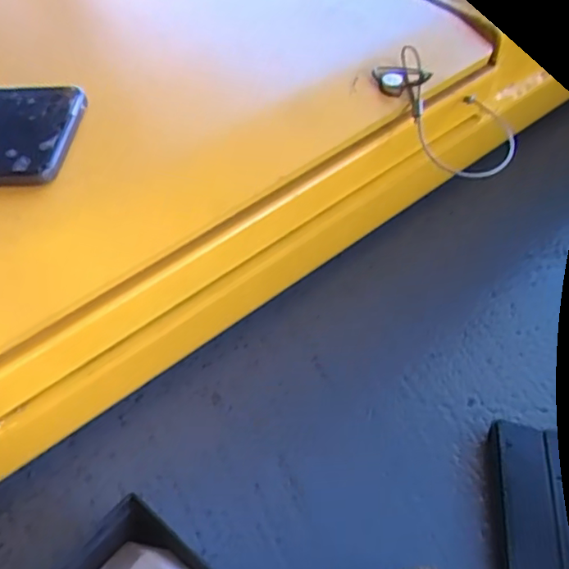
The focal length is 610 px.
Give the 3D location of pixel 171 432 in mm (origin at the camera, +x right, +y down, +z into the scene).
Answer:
(-80, 105, 433)

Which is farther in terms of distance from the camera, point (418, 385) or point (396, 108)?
point (418, 385)

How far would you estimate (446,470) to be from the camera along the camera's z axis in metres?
0.40

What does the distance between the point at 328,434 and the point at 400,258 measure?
0.553ft

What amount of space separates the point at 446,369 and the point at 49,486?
28.9 centimetres

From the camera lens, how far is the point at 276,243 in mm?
348

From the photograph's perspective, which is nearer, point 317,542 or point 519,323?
point 317,542

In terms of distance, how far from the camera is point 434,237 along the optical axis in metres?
0.52

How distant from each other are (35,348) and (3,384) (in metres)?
0.02

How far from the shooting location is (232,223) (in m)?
0.32

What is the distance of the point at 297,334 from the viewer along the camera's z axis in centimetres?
47.2

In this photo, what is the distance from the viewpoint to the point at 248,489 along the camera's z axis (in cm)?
40.1

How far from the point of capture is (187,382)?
1.486 ft

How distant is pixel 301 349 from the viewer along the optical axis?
1.519ft

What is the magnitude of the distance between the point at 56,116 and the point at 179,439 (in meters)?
0.23

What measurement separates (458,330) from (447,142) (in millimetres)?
146

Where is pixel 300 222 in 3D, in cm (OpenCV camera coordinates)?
(0.9, -3.6, 35.1)

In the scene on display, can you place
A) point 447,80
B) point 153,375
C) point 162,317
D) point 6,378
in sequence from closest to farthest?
point 6,378 → point 162,317 → point 447,80 → point 153,375

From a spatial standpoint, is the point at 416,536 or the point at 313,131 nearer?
the point at 313,131

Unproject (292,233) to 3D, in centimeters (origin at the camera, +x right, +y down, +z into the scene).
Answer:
(0.4, -3.0, 35.2)

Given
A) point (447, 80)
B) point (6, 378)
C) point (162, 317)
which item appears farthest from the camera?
point (447, 80)

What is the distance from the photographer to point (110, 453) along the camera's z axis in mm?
425

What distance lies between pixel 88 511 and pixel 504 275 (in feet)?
1.16
